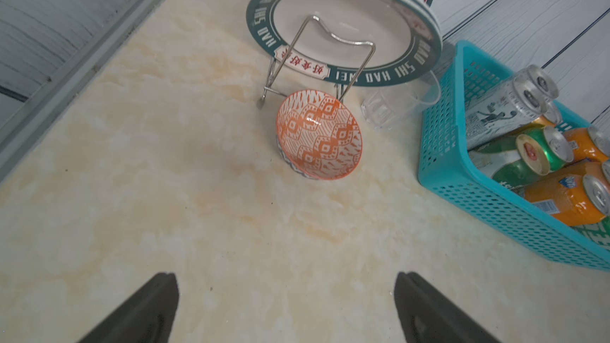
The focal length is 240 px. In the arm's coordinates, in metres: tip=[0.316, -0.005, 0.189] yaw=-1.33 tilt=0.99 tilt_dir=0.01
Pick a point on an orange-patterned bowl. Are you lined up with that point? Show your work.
Orange-patterned bowl: at (319, 135)
Where the gripper would land, going straight down: (222, 278)
Gap right in the image ≈ 0.115 m
Gap up in the image ≈ 0.167 m
Image right, in the arm's axes = (cos(yaw), sin(yaw)) = (cos(-1.33), sin(-1.33)) = (0.238, -0.971)
Image up, in the arm's axes = (-sin(yaw), cos(yaw)) = (0.971, 0.238)
Move = gap right × image right + gap up × image up = 0.115 × (0.238, -0.971) + 0.167 × (0.971, 0.238) = (0.190, -0.072) m
Target = tip + move = (0.316, -0.005) + (0.190, -0.072) = (0.506, -0.077) m
Length of the move = √(0.190² + (-0.072)²) = 0.203 m
Lined up (within 0.02 m)? 0.203 ≥ 0.02, so no
